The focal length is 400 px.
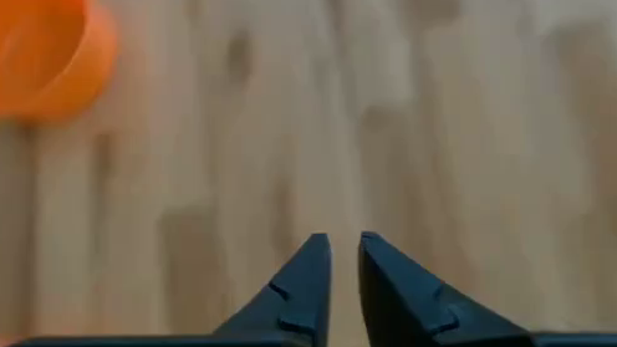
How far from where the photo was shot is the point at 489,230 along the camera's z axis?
229mm

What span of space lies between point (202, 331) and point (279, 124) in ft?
0.446

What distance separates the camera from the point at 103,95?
29.0 centimetres

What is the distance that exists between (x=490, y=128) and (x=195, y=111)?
18.9 centimetres

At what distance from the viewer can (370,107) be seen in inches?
10.15

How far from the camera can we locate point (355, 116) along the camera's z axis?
25.8 cm

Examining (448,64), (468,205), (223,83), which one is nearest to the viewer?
(468,205)

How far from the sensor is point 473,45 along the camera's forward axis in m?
0.258

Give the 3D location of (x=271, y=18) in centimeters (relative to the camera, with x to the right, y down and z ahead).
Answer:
(-2.6, -10.8, 28.4)

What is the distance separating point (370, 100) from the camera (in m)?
0.259

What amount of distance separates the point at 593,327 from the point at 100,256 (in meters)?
0.291

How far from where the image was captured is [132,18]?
301 millimetres

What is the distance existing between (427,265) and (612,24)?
0.616ft

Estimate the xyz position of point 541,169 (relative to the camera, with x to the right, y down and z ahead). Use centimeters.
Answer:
(13.5, -0.2, 23.3)

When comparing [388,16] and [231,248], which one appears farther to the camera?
[388,16]

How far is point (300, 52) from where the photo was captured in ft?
0.900

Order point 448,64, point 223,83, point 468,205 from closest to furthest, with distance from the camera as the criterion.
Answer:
point 468,205, point 448,64, point 223,83

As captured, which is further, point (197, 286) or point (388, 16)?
point (388, 16)

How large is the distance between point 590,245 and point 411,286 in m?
0.199

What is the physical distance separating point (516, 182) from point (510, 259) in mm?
44

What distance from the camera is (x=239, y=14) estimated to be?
28.9cm

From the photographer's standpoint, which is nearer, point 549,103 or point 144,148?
point 549,103

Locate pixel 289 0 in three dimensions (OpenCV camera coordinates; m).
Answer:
(-0.014, -0.121, 0.285)
